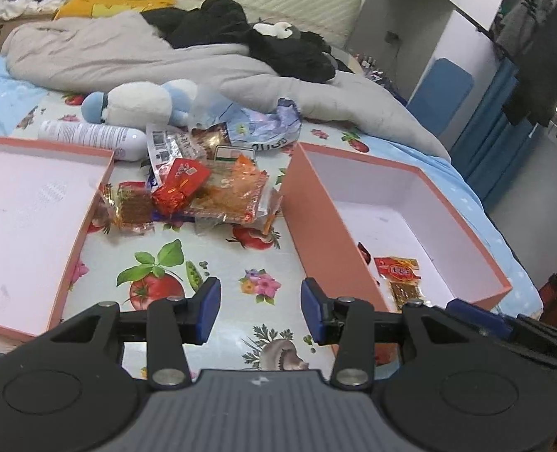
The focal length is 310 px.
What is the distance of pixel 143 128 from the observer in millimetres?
502

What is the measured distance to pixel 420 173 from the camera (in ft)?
2.040

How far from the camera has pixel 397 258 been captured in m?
0.548

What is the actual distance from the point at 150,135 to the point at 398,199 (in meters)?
0.534

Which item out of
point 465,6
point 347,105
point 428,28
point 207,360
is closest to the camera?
point 207,360

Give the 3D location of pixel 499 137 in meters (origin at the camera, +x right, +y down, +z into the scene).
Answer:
(1.727, -0.662, 1.889)

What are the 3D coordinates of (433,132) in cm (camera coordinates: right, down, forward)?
(98.7, -58.3, 173.5)

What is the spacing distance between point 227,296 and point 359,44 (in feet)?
7.240

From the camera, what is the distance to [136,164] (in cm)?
50.9

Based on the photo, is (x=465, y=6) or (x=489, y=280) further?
(x=465, y=6)

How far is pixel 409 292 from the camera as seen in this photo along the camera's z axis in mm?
495

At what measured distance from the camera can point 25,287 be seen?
27.6 centimetres

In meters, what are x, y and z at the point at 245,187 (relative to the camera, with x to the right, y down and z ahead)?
(-0.049, -0.058, 0.458)

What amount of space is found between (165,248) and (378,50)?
89.63 inches

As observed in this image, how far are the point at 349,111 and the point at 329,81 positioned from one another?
26.6cm

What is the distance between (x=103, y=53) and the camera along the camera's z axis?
2.235 ft

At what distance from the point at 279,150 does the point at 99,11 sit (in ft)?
4.506

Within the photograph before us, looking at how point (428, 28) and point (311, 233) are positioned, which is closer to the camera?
point (311, 233)

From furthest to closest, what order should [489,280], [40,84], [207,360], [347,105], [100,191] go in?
[347,105] → [40,84] → [489,280] → [100,191] → [207,360]

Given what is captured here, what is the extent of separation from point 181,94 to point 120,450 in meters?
0.636

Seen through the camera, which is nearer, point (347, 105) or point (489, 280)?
point (489, 280)

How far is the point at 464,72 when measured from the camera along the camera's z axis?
4.864 feet

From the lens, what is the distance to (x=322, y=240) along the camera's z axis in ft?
1.376
